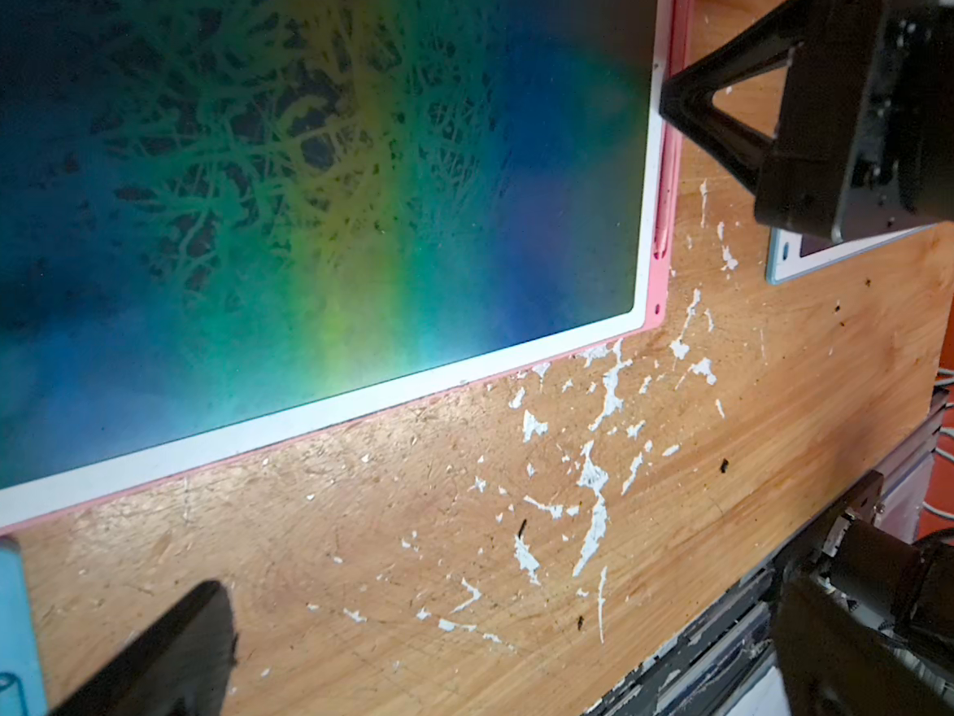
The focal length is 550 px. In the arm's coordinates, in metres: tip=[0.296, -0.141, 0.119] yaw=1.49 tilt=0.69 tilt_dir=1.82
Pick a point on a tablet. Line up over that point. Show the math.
Tablet: at (195, 145)
Going straight down, the gripper lands at: (309, 409)
Offset right in the picture ≈ -0.021 m
Offset up in the picture ≈ 0.075 m
Picture right, in the arm's axes = (cos(yaw), sin(yaw)) = (cos(1.49), sin(1.49)) = (0.081, 0.997)
Picture up, in the arm's axes = (-sin(yaw), cos(yaw)) = (-0.997, 0.081)
Move = offset right × picture right + offset up × picture up = -0.021 × (0.081, 0.997) + 0.075 × (-0.997, 0.081) = (-0.076, -0.015) m
New position = tip + move = (0.296, -0.141) + (-0.076, -0.015) = (0.220, -0.156) m
Distance to move = √((-0.076)² + (-0.015)²) = 0.077 m
Lined up to begin with (within 0.02 m)? 0.077 ≥ 0.02, so no
